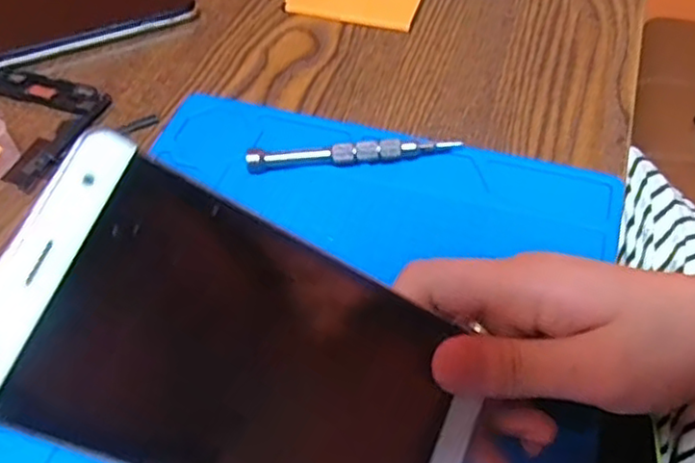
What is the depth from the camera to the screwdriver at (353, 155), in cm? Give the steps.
Edges: (246, 162), (463, 145)
True size across the view ≈ 10.6 cm
Apparent size = √((463 - 246)² + (162 - 145)²) = 218 px
Focal length ≈ 670 px
Depth = focal length · true size / apparent size = 670 · 10.6 / 218 = 32.6 cm
